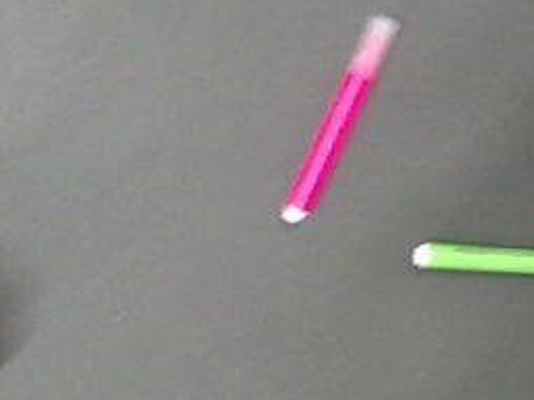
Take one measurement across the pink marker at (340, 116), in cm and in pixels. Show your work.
Physical size ~ 13.7 cm
Edge pixels: (291, 221), (387, 17)
Size in pixels = sqrt((387 - 291)**2 + (221 - 17)**2) = 225 px
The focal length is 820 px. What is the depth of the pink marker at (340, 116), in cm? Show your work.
Depth = focal length * physical size / size in pixels = 820 * 13.7 / 225 = 49.9 cm
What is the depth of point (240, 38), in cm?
48.3
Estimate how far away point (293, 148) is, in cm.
50.6
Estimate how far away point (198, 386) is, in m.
0.545
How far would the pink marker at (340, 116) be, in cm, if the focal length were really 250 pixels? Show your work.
Depth = focal length * physical size / size in pixels = 250 * 13.7 / 225 = 15.2 cm
